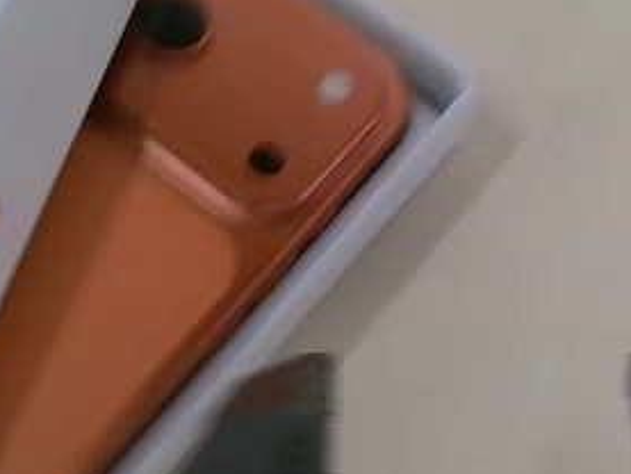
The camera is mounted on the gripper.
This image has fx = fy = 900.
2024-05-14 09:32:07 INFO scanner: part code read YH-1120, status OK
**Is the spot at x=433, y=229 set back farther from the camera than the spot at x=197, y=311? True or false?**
True

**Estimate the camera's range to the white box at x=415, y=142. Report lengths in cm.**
That's 18.2 centimeters.

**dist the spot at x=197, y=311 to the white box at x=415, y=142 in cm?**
~5.6 centimeters

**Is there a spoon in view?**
No, there is no spoon in view.

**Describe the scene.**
An orange item that looks like a phone, with dark round openings and a pale spot near its top, lies in a white box on a plain, pale surface. A pale flat piece covers part of it on the left. A dark gripper finger shows at the bottom edge, and the picture is a little blurry.

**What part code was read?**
The part code read was YH-1120.

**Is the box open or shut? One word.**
Open

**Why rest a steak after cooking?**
Resting a steak helps it keep more of its juices when it is cut.

